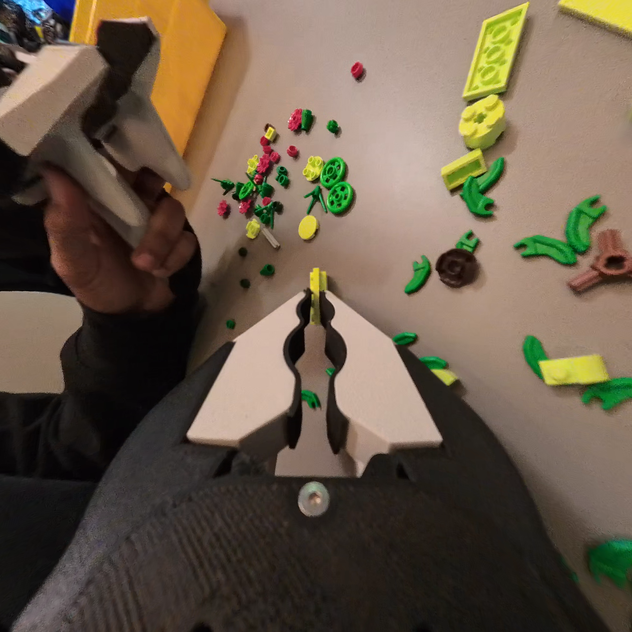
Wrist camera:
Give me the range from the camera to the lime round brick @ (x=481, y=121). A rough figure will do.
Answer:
It's roughly 4 inches from the lens.
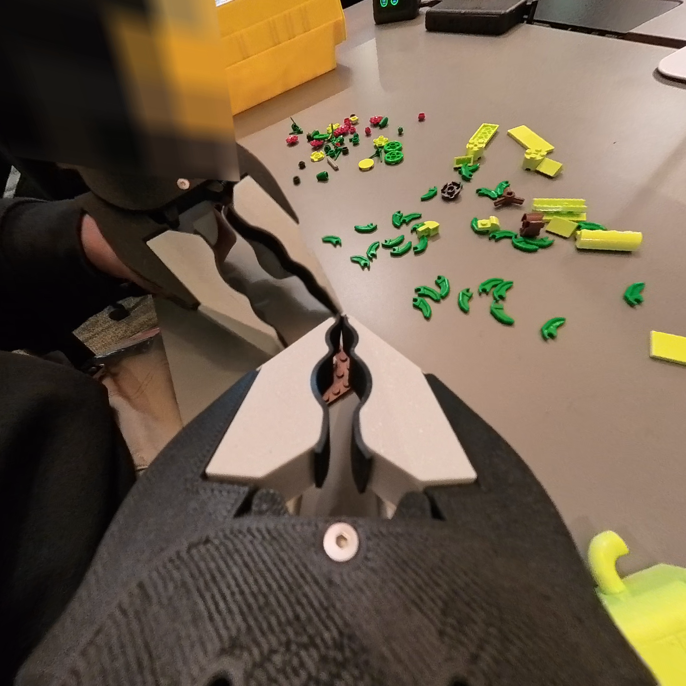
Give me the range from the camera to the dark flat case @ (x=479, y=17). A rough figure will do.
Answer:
It's roughly 16 inches from the lens.
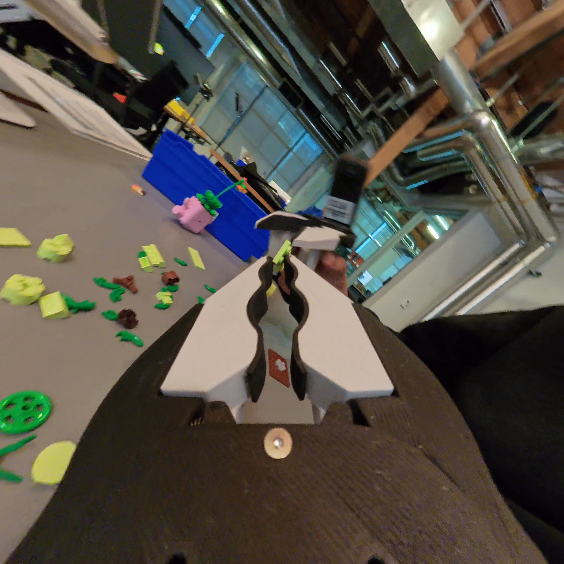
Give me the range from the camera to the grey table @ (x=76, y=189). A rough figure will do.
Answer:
It's roughly 11 inches from the lens.
